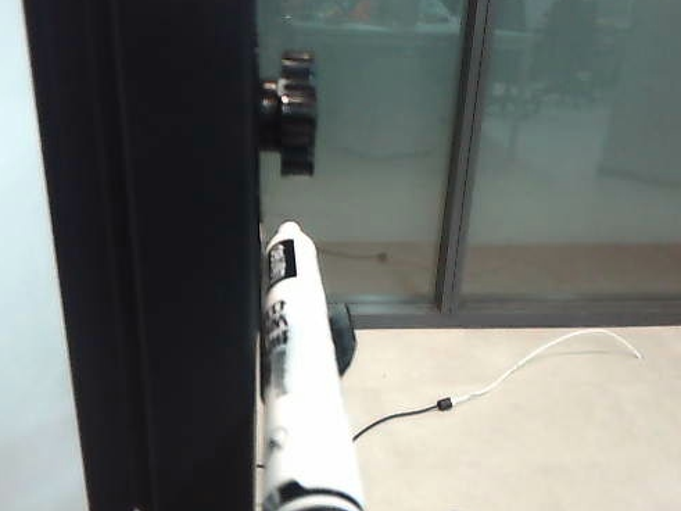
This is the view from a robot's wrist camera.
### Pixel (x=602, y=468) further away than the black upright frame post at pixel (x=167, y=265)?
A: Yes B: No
A

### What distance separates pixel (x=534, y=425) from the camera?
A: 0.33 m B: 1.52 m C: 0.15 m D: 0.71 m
B

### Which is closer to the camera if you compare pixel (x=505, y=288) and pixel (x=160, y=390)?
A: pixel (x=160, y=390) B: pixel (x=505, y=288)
A

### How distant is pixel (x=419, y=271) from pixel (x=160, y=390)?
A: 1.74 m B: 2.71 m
A

